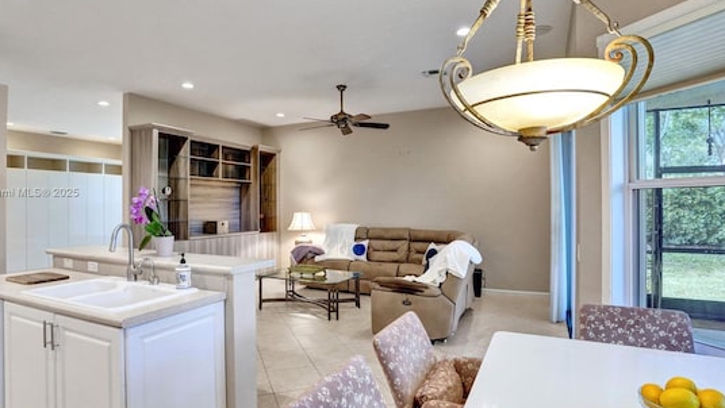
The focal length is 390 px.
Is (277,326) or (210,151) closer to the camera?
(277,326)

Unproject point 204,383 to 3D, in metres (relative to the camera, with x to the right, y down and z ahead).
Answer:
(-0.84, 0.95, 2.05)

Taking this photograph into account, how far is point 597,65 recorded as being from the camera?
1080 mm

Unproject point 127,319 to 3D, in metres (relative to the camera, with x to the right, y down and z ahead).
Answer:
(-1.02, 0.50, 1.65)

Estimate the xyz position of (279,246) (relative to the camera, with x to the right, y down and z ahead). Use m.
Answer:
(-1.63, 0.82, 7.53)

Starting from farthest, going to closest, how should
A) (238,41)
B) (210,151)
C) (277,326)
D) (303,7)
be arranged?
(210,151), (277,326), (238,41), (303,7)

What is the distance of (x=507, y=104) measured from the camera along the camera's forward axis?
1.16 metres

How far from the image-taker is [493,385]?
138 cm

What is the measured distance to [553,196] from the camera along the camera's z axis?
4.56m

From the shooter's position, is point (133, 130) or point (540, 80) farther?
point (133, 130)

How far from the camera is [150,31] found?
320 cm

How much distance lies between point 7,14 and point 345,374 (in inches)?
144

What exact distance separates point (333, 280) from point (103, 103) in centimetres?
422

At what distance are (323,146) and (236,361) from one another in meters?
5.36

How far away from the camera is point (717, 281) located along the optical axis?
7.19ft

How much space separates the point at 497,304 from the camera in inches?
213

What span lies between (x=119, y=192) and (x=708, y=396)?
28.8ft

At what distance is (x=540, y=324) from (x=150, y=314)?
13.4 feet

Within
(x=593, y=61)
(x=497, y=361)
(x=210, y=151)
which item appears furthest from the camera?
(x=210, y=151)

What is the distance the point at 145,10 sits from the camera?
9.26 ft

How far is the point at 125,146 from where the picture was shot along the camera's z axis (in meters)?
5.02

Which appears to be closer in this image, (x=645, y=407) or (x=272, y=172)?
(x=645, y=407)

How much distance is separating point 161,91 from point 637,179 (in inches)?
203
